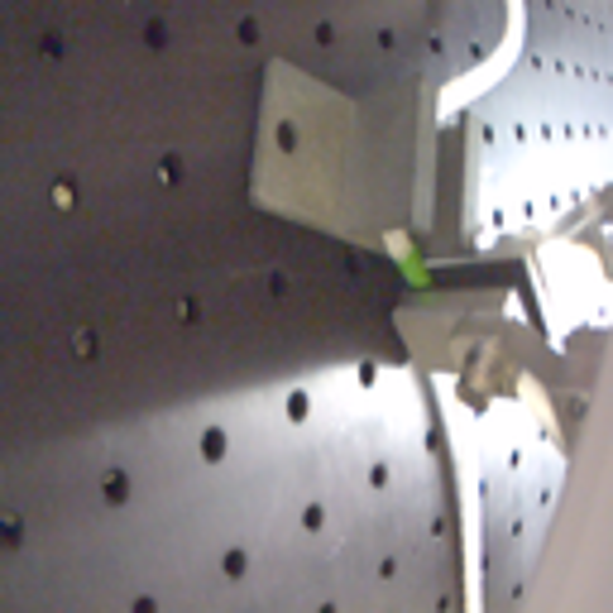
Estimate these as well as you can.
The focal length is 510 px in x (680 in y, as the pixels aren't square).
Input: What depth does the camera see pixel (222,270) at? Tell me briefly.
Output: Roughly 117 mm from the viewpoint.
Input: Judging from the image, how far is the fixture at (347,150) from pixel (533,284)? Tell me briefly.
Output: ~56 mm
Input: Need depth of the fixture at (347,150) from the camera. Answer in a sentence.
Output: The depth is 133 mm.
Input: Does pixel (270,308) appear closer to the camera than pixel (112,581) in this picture? Write 1 for yes and 0 for no.
Output: 0
